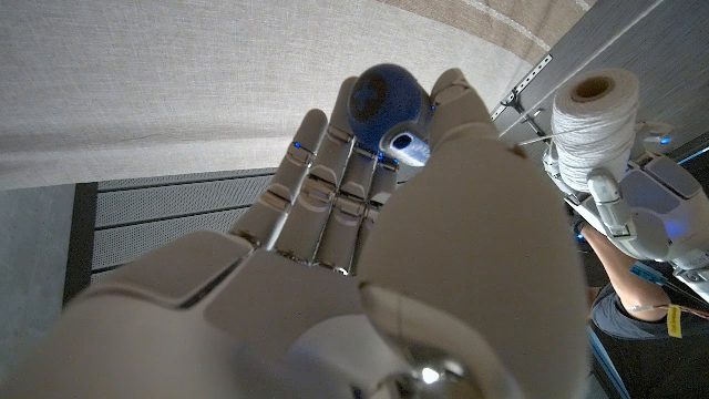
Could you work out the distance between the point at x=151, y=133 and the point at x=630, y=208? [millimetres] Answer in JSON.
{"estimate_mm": 802}

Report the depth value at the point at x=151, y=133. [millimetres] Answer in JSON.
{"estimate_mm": 538}

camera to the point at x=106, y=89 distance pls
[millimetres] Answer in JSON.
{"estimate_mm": 441}

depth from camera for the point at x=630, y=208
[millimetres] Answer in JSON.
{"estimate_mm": 253}

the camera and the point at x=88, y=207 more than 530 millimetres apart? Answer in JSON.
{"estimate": true}

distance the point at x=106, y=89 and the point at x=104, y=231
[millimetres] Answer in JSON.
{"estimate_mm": 1086}

